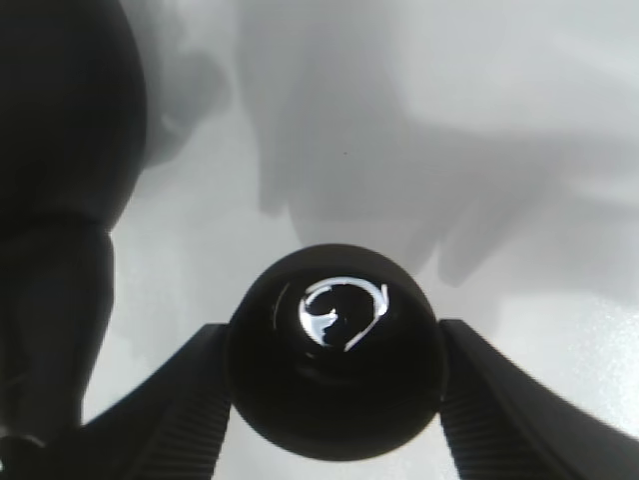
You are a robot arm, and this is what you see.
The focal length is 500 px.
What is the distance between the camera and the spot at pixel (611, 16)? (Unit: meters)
From the lens, the spot at pixel (611, 16) is about 0.140 meters away.
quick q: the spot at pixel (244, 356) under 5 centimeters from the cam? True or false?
false
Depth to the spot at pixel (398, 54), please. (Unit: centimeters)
The range from the camera to the spot at pixel (398, 54) is 15.7 centimeters.
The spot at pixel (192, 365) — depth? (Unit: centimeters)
Along the camera's viewing axis, the spot at pixel (192, 365) is 9.4 centimeters out.
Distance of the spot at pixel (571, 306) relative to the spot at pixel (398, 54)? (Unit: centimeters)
Measured point to point, the spot at pixel (398, 54) and the spot at pixel (571, 306) are 9.3 centimeters apart.
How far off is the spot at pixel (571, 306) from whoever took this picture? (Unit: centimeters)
The distance between the lens and the spot at pixel (571, 306) is 15.1 centimeters.
